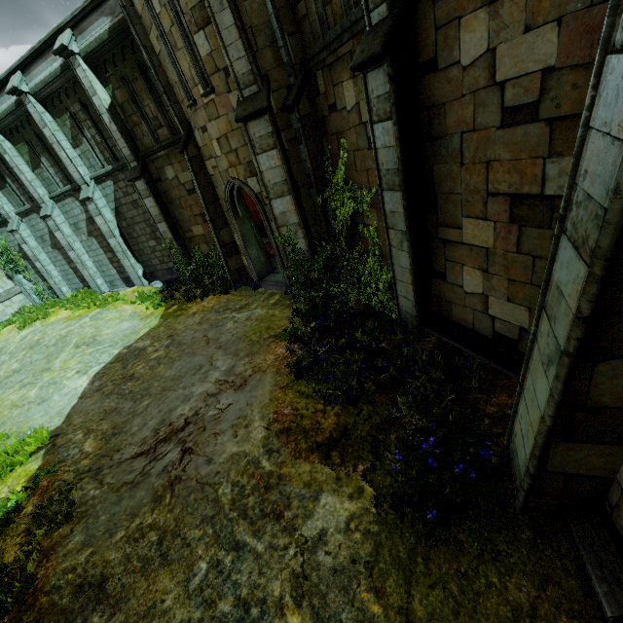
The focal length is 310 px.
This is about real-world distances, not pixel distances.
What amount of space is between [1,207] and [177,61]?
1670 centimetres

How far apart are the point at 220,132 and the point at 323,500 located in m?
9.71

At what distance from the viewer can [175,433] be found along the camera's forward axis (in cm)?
680

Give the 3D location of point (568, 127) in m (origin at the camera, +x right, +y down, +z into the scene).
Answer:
(2.89, -2.08, 3.51)

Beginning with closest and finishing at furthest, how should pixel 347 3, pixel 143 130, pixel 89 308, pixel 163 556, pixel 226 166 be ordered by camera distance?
pixel 163 556 → pixel 347 3 → pixel 226 166 → pixel 143 130 → pixel 89 308

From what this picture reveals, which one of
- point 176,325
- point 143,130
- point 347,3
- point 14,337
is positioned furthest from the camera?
point 14,337

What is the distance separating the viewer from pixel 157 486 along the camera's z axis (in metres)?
5.72

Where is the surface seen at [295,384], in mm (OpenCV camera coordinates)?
(-352, 1613, 6836)

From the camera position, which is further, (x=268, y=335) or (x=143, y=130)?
(x=143, y=130)

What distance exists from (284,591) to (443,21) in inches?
305

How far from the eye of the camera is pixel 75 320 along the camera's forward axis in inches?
594

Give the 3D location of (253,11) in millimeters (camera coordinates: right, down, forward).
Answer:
(-1332, -6907, 7164)

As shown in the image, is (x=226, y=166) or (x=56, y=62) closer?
(x=226, y=166)

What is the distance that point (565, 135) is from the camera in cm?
357

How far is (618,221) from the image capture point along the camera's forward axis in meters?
1.80

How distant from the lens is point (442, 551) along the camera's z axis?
3705mm

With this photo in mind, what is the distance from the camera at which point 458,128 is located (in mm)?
4695

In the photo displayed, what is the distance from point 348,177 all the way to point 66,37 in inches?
470

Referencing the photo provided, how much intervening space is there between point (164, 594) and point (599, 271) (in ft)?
19.9

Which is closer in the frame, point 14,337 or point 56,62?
point 56,62

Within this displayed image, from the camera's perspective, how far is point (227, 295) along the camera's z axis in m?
12.7

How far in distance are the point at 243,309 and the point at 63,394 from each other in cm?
604

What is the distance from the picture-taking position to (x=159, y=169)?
44.5 ft
